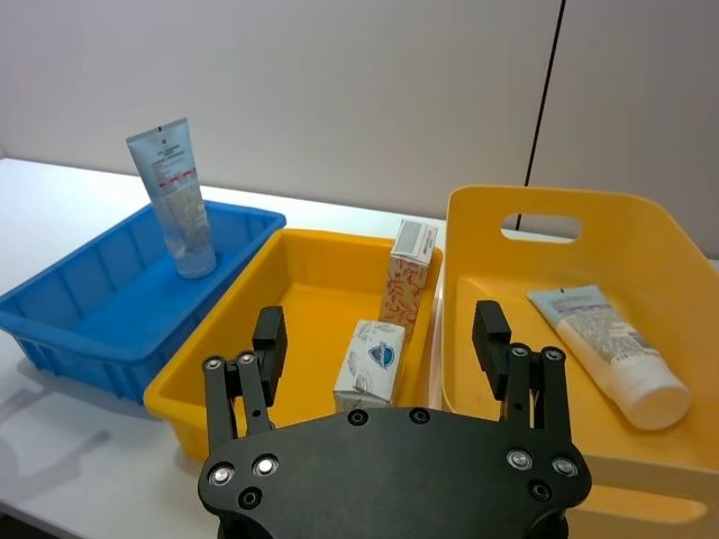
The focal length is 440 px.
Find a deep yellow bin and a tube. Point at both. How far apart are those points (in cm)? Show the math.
Deep yellow bin: pixel (326, 275), depth ≈ 47.9 cm
Tube: pixel (622, 364), depth ≈ 35.4 cm
Offset across the image ≈ 25.9 cm
Depth offset = 47.9 - 35.4 = 12.5 cm
Straight-line distance = sqrt(offset across the image^2 + depth offset^2) = sqrt(25.9^2 + 12.5^2) = 28.8 cm
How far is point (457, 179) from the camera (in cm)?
58.8
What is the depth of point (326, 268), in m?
0.47
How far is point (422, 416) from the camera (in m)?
0.12
